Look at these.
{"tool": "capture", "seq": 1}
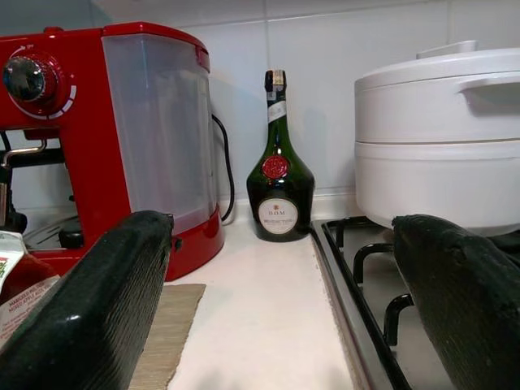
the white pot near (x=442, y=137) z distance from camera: 12.0 inches
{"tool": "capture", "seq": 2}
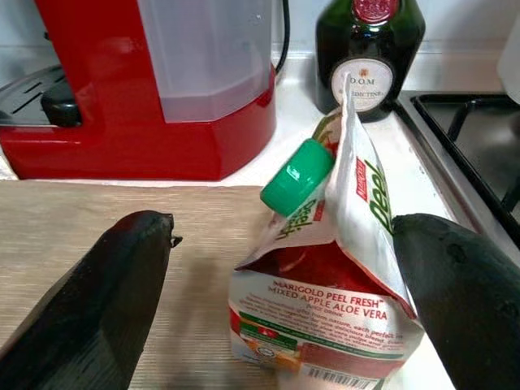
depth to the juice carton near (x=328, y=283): 3.9 inches
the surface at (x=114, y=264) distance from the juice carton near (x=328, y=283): 2.4 inches
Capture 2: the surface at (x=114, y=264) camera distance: 2.7 inches
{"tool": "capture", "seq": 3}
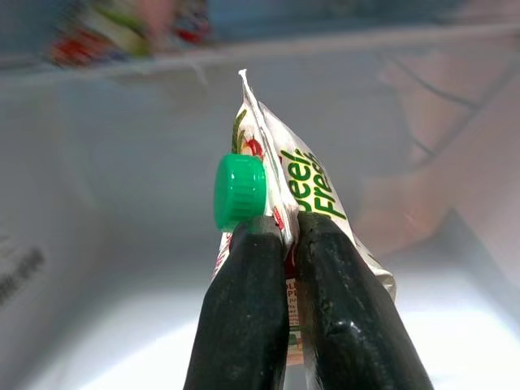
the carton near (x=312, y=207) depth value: 3.9 inches
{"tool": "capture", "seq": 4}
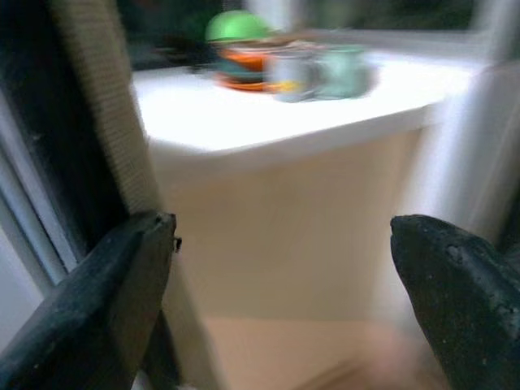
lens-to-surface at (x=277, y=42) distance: 31.0 inches
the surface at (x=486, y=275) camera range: 2.5 inches
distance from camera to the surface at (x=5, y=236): 3.8 inches
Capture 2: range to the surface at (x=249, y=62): 10.1 inches
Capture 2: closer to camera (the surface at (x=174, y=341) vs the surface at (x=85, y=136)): the surface at (x=174, y=341)
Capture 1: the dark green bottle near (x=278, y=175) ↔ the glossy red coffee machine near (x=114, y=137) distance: 8.5 inches
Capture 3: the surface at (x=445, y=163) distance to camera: 12.1 inches
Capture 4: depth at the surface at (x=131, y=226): 3.1 inches
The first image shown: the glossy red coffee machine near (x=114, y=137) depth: 13.7 inches
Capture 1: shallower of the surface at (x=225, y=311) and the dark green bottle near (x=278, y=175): the surface at (x=225, y=311)
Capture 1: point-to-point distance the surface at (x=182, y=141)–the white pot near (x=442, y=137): 10.8 inches
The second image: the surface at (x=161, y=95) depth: 8.6 inches
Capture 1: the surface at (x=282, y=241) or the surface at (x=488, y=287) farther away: the surface at (x=282, y=241)
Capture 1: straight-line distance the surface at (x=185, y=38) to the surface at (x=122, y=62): 3.1 inches
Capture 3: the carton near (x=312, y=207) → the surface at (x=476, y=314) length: 9.2 inches
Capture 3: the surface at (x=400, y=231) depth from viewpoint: 13.2 inches
